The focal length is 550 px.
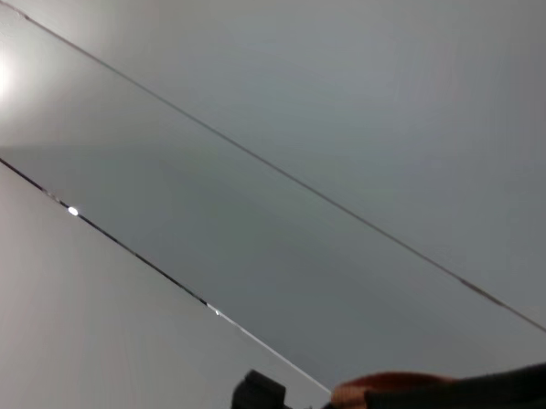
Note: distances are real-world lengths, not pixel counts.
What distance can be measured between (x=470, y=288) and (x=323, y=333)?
0.915 feet

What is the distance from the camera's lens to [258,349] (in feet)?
3.070

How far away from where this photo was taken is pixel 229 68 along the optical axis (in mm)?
579

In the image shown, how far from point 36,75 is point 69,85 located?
2.74 inches

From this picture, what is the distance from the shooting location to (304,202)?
644mm

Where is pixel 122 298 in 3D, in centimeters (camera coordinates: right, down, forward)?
(-25.7, 16.0, 95.2)

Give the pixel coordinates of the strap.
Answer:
(386, 384)

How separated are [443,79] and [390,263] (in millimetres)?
243

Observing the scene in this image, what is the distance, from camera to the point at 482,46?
417 mm

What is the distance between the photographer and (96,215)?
978mm

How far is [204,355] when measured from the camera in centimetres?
91.7

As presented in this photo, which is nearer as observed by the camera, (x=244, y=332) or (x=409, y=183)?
(x=409, y=183)

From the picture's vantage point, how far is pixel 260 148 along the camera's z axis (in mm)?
629

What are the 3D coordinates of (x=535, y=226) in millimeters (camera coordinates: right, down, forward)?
(231, 20, 488)

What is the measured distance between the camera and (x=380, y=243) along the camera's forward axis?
2.017ft

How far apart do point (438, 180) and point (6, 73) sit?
665 mm

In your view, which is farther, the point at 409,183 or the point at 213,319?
the point at 213,319

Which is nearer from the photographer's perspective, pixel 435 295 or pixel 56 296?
pixel 435 295
